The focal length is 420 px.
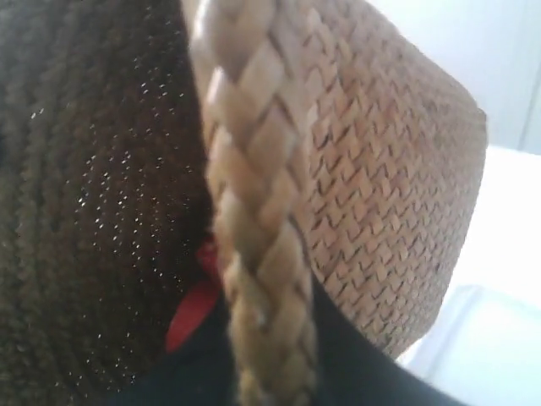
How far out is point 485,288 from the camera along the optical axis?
0.463 m

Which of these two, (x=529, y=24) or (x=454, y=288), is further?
(x=529, y=24)

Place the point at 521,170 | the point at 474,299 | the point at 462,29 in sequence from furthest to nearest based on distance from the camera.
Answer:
the point at 462,29, the point at 521,170, the point at 474,299

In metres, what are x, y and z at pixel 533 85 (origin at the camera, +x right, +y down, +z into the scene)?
(0.460, -0.174, 0.732)

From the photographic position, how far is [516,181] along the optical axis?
574 mm

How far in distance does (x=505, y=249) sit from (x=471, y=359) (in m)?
0.154

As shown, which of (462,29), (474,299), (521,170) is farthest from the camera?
(462,29)

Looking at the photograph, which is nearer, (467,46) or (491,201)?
(491,201)

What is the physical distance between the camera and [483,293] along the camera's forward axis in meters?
0.459

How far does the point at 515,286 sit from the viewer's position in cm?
46.1

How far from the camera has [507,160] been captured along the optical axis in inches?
23.90

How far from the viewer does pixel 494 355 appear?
408mm

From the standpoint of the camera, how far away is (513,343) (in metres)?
0.414

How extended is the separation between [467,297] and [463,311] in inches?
0.77

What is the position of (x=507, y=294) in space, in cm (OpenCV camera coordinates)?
(25.7, 11.8, 45.4)

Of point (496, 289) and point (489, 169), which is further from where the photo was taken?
point (489, 169)

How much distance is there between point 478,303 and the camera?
45.2 centimetres

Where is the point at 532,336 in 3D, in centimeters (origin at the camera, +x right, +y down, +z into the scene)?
(26.1, 15.0, 41.7)

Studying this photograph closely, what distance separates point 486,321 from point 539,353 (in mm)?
52

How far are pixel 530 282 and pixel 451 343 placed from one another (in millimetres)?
123

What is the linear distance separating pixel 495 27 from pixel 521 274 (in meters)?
0.482

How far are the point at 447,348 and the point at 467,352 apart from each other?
1.8 cm

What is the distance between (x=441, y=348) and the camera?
419mm
